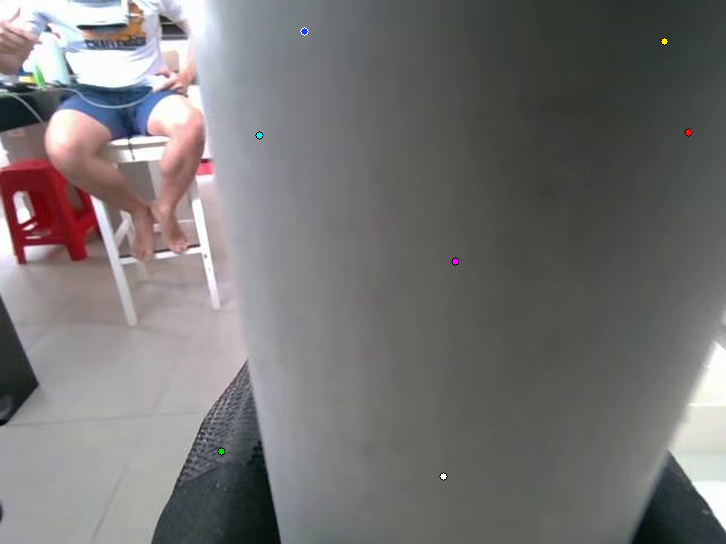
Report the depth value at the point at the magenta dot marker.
4.9 cm.
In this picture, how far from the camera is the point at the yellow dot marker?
4.1 cm.
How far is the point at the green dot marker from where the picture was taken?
6.5 cm.
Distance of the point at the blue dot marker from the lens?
4.3 cm.
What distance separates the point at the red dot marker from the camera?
4.4 cm.
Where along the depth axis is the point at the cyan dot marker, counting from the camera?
4.9 cm.
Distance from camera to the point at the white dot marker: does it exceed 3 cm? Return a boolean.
True
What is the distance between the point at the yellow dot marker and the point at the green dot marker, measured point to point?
7.0 cm.
